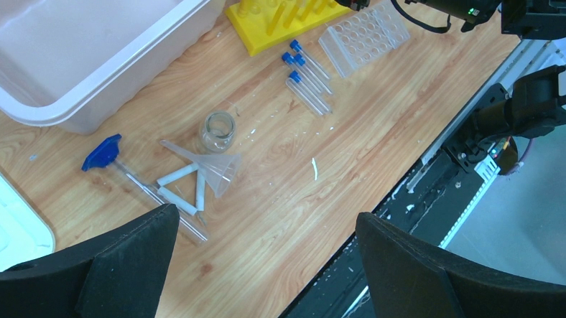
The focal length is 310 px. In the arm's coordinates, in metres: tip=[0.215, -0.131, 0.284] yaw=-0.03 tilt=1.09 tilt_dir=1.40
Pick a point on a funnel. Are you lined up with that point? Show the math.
Funnel: at (217, 165)
Where the gripper would land, going straight down: (214, 227)
Gap right in the picture ~ -0.003 m
Gap up in the picture ~ 0.075 m
Picture right, in the arm's axes = (cos(yaw), sin(yaw)) = (cos(-0.03), sin(-0.03)) = (1.000, -0.030)
Picture up, in the arm's axes = (-sin(yaw), cos(yaw)) = (0.030, 1.000)
Move = gap right * picture right + gap up * picture up = -0.003 * (1.000, -0.030) + 0.075 * (0.030, 1.000) = (-0.001, 0.075) m
Goal = tip + move = (0.215, -0.131) + (-0.001, 0.075) = (0.214, -0.056) m
Distance to move = sqrt((-0.001)**2 + 0.075**2) = 0.075 m
Lined up (within 0.02 m)? 0.075 >= 0.02, so no
